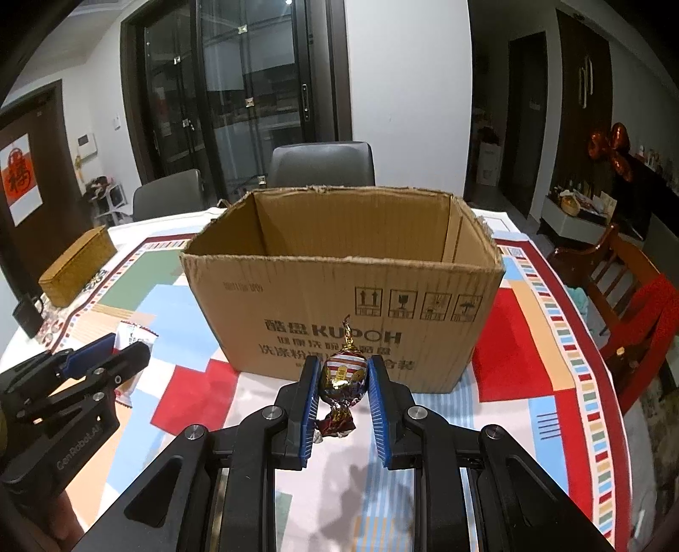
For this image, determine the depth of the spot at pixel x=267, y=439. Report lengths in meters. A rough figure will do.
Roughly 0.06 meters

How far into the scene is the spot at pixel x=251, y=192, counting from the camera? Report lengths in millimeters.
Roughly 273 millimeters

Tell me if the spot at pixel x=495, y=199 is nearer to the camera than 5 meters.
Yes

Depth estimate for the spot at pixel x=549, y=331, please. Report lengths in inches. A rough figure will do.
Roughly 11 inches

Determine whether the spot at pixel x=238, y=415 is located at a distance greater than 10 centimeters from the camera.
Yes

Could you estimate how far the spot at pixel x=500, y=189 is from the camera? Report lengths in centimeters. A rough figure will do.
Roughly 280 centimeters

